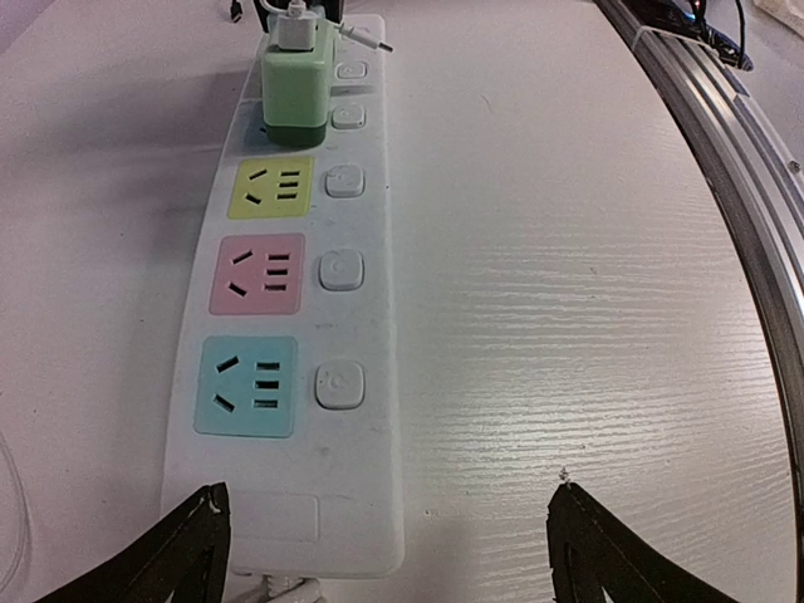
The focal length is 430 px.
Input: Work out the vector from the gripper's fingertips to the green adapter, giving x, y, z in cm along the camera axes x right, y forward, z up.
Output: -3.5, 5.1, 13.5
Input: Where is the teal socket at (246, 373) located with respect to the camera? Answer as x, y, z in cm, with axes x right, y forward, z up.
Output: -4.6, 13.3, -2.6
